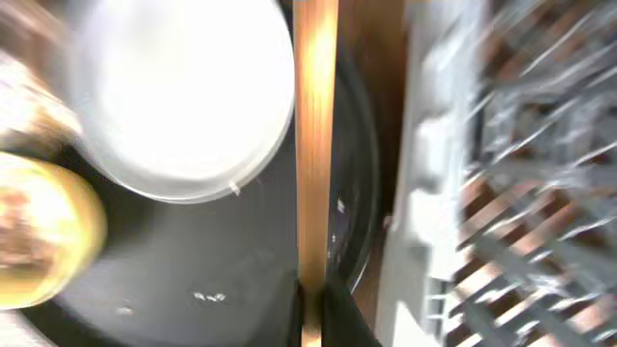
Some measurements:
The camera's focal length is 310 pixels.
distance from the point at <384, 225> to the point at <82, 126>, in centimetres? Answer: 28.9
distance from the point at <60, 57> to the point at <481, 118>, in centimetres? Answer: 38.6
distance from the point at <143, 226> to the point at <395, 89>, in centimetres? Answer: 27.3
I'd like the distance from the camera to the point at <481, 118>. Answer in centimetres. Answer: 25.7
